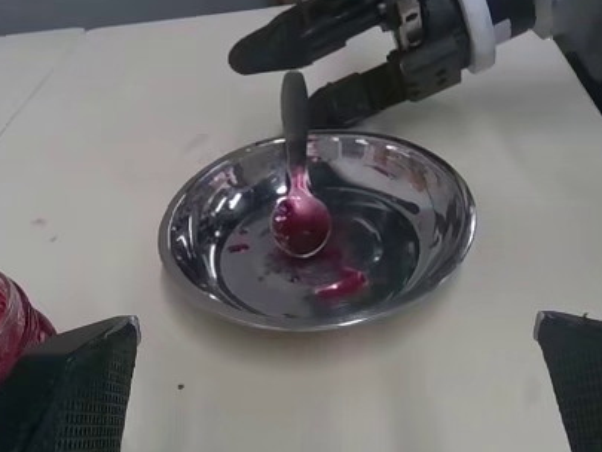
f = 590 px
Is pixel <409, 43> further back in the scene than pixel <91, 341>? yes
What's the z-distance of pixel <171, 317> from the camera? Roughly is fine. 26 cm.
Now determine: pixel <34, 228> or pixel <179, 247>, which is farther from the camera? My answer is pixel <34, 228>.
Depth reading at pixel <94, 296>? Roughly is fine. 28 cm.
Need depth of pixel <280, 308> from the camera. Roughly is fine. Its depth is about 25 cm.
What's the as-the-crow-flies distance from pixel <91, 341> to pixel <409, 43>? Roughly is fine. Around 25 cm.
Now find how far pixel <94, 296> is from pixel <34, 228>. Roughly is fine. Just about 8 cm.
